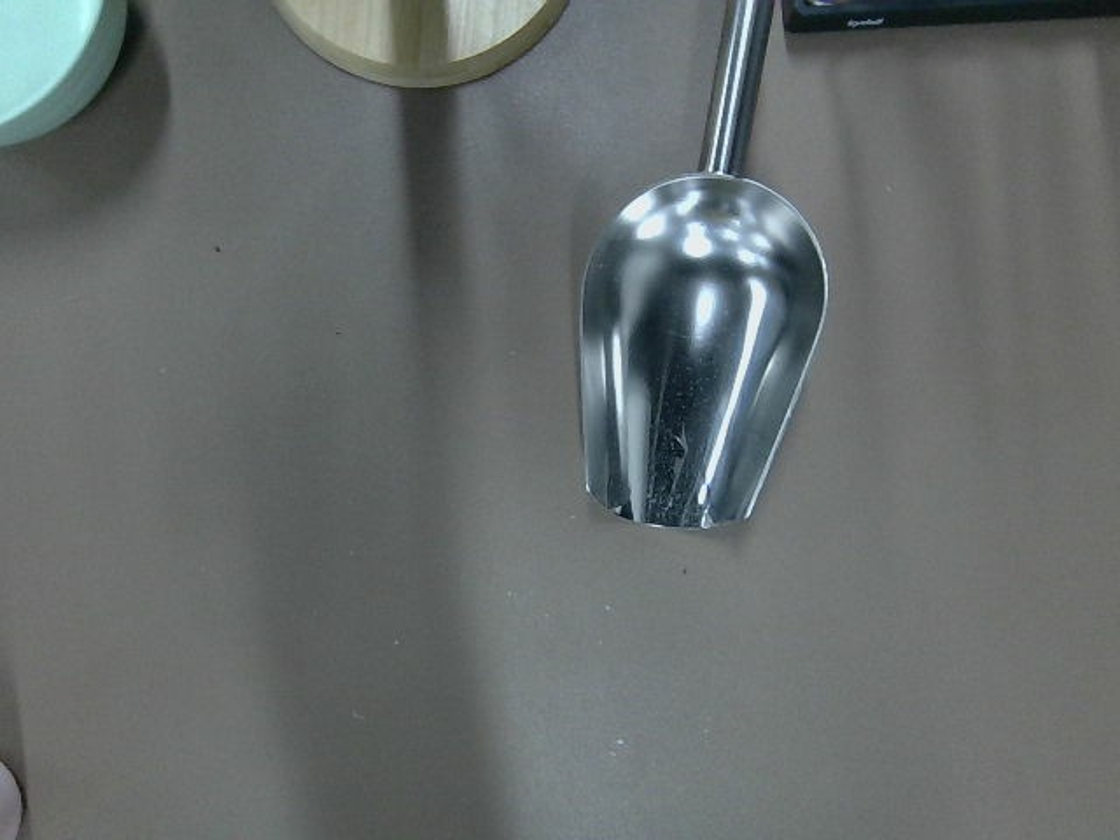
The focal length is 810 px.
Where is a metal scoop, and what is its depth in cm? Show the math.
Position in the image: (706, 284)
Opposite edges: (590, 264), (823, 264)
Span in the image = 823 - 590 = 233 px
Actual span ~ 9.3 cm
Depth = focal length * actual span / span in the image = 810 * 9.3 / 233 = 32.3 cm
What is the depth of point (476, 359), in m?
0.360
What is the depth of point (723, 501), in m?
0.342
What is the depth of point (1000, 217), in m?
0.363
